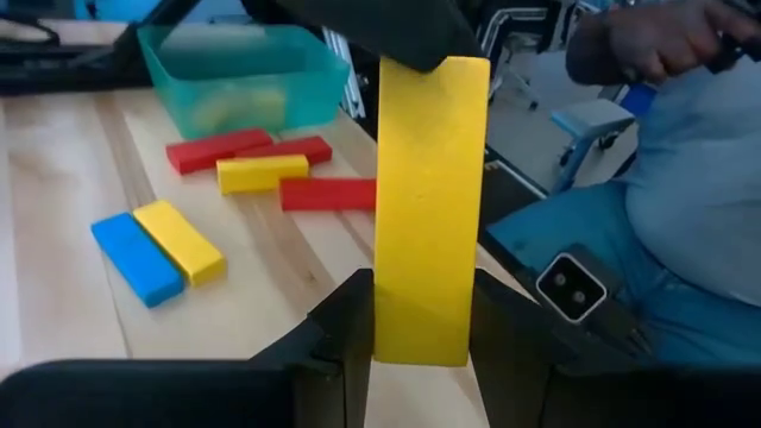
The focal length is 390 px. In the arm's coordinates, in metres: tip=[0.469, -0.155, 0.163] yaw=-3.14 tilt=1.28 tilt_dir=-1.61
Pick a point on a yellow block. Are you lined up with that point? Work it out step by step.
Yellow block: at (431, 203)
Going straight down, the gripper lands at: (419, 284)
Error right in the picture ≈ -0.004 m
Error up in the picture ≈ -0.004 m
Picture right, in the arm's axes = (cos(yaw), sin(yaw)) = (cos(-3.14), sin(-3.14)) = (-1.000, -0.002)
Picture up, in the arm's axes = (-sin(yaw), cos(yaw)) = (0.002, -1.000)
Move = error right × picture right + error up × picture up = -0.004 × (-1.000, -0.002) + (-0.004) × (0.002, -1.000) = (0.004, 0.004) m
New position = tip + move = (0.469, -0.155) + (0.004, 0.004) = (0.473, -0.151) m
Distance to move = √(0.004² + 0.004²) = 0.006 m
Lined up (within 0.02 m)? 0.006 < 0.02, so yes
